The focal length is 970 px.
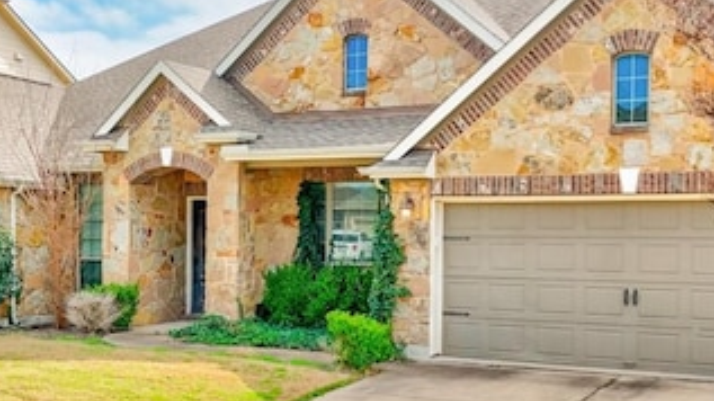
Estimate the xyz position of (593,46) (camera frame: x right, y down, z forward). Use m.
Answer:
(2.97, -1.95, 12.83)

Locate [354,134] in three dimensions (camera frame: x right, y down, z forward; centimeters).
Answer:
(-5, -107, 1585)

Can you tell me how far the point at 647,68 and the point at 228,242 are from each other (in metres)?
6.87

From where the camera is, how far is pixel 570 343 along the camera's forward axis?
43.7ft

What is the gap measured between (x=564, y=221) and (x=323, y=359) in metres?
3.78

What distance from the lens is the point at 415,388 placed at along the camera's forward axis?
38.2 feet

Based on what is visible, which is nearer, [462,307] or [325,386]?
[325,386]

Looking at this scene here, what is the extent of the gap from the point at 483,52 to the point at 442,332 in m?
5.03

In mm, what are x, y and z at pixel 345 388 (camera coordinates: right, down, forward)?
(-138, 2270, 11634)

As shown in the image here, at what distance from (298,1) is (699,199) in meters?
8.31

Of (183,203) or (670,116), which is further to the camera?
(183,203)

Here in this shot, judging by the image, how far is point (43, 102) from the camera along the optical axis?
20.5 meters

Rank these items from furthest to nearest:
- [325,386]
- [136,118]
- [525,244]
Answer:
[136,118] → [525,244] → [325,386]

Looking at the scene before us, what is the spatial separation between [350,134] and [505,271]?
3.71m

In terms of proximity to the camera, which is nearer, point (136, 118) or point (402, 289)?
point (402, 289)

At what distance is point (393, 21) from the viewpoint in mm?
17165

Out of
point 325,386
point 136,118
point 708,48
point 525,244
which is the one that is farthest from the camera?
point 136,118

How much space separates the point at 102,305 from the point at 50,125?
5486 mm

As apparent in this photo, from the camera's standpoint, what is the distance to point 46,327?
1673cm

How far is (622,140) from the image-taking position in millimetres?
12722

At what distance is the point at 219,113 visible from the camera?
52.2 feet

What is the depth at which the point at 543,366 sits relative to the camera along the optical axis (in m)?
13.4

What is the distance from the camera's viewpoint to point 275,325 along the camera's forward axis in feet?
51.9
